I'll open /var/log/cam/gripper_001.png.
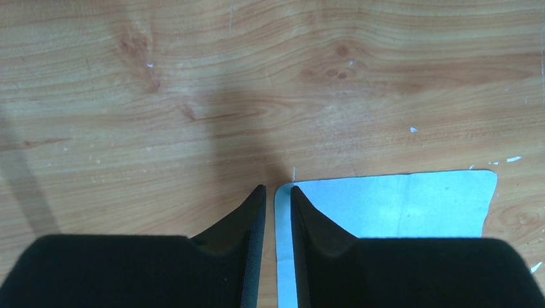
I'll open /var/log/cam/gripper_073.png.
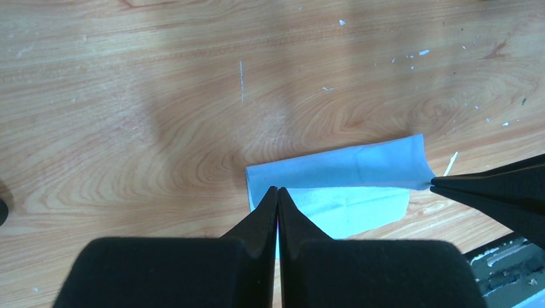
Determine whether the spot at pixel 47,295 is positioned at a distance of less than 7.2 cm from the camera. no
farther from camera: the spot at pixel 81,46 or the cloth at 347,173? the cloth at 347,173
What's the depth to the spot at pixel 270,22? approximately 15.2 cm
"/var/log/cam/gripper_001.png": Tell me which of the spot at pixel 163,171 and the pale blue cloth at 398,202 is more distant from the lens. the pale blue cloth at 398,202
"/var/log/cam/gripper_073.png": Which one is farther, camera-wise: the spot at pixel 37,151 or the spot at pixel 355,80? the spot at pixel 355,80
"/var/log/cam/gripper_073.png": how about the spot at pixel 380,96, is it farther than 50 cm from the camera no
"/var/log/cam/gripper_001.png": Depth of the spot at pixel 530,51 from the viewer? approximately 13.9 cm
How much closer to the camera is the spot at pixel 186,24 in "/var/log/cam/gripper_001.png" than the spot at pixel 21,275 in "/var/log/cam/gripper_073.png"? 3.1 cm
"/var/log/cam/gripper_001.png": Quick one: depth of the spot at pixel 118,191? approximately 14.3 cm
